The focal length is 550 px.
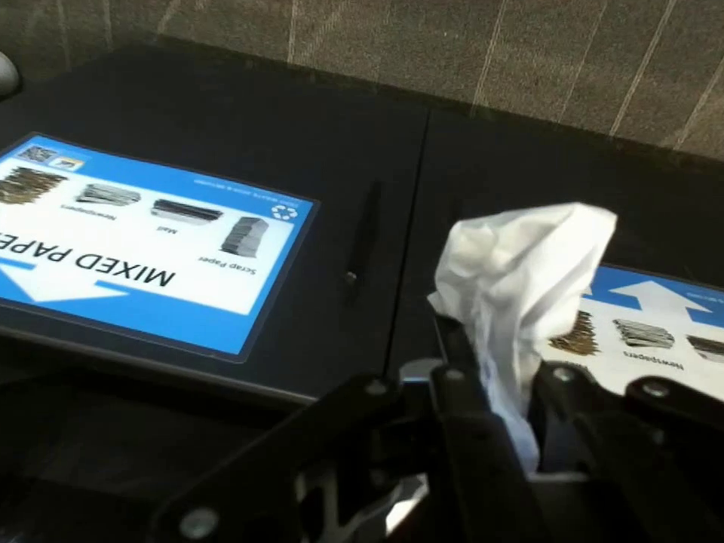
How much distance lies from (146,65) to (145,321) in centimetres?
51.1

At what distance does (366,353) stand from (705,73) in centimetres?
76.2

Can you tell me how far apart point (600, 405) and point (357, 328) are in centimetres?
29.3

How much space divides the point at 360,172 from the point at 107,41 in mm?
595

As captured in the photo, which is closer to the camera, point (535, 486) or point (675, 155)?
point (535, 486)

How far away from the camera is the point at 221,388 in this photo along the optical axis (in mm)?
349

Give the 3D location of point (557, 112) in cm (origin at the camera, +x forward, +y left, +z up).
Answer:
(88.4, -31.5, 25.6)

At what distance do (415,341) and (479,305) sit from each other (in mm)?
252

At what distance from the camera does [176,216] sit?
47.3cm

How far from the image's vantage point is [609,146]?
0.886 meters

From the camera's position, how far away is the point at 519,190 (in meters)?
0.641

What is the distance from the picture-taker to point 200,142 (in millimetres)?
594

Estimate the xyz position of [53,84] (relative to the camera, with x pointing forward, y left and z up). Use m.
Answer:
(0.643, 0.351, 0.213)

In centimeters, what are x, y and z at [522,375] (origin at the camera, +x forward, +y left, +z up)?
(13.7, -4.0, -2.6)

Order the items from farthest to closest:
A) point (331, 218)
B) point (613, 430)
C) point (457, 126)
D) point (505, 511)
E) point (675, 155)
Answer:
point (675, 155), point (457, 126), point (331, 218), point (613, 430), point (505, 511)

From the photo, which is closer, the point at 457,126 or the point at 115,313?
the point at 115,313

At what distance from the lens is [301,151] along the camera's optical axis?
622 millimetres

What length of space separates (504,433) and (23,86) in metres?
1.146

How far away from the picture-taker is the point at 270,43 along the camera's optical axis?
0.891 metres

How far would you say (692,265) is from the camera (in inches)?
22.36

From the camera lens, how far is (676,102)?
0.849 meters

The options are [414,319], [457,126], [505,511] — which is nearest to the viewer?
[505,511]

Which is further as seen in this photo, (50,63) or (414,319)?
(50,63)
